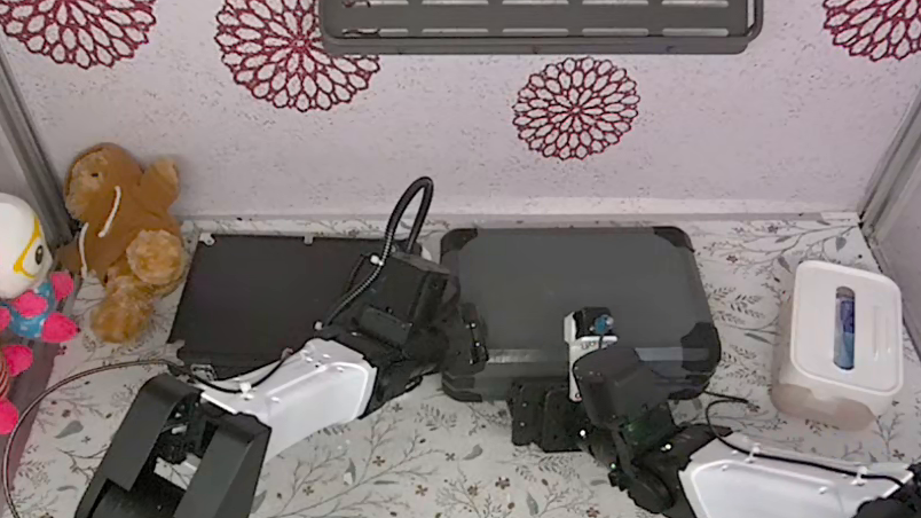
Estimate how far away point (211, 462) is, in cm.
53.8
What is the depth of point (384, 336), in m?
0.787
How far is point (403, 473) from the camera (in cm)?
98.6
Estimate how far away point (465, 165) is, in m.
1.224
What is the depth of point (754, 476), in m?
0.613
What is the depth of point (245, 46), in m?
1.069
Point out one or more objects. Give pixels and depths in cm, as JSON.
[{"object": "white tissue box", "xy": [843, 358], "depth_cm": 101.0}, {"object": "brown teddy bear", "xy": [124, 234], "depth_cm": 112.0}]
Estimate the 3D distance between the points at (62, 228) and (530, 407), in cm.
78.0
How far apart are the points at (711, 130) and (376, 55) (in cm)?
47.2
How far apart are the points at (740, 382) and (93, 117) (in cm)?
90.7
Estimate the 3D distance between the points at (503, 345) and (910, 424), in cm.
50.5
